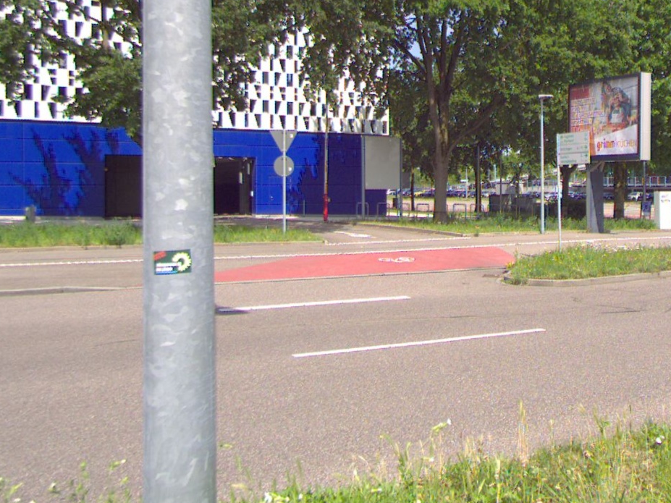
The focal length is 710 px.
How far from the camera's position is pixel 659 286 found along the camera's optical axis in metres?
11.1

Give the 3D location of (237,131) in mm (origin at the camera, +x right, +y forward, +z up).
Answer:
(-5236, 39214, 6291)

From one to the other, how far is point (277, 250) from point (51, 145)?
21819 mm

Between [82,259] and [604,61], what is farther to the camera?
[604,61]

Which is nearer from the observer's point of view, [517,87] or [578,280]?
[578,280]

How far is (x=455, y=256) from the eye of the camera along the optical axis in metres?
16.7

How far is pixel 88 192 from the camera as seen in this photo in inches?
1429

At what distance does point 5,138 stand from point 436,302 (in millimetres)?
30150

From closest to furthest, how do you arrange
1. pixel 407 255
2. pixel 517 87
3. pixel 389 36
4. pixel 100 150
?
1. pixel 407 255
2. pixel 517 87
3. pixel 389 36
4. pixel 100 150

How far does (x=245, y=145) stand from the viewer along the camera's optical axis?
3946 cm

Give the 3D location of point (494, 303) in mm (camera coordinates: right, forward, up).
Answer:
(2214, 9770, -699)

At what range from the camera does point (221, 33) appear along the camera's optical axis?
20.5m

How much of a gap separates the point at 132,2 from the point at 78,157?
1425 inches

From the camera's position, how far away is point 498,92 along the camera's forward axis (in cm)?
3031

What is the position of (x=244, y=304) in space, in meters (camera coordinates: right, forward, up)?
(-1.23, 10.36, -0.69)

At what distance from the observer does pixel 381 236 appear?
69.7ft

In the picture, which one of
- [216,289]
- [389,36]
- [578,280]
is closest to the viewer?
[216,289]

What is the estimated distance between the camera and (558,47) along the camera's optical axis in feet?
87.0

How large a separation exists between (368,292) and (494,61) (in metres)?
18.0

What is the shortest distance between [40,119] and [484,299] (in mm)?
30235

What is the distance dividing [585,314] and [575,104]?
723 inches

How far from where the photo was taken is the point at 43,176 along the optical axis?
35.4 meters

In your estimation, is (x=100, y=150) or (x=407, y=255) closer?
(x=407, y=255)
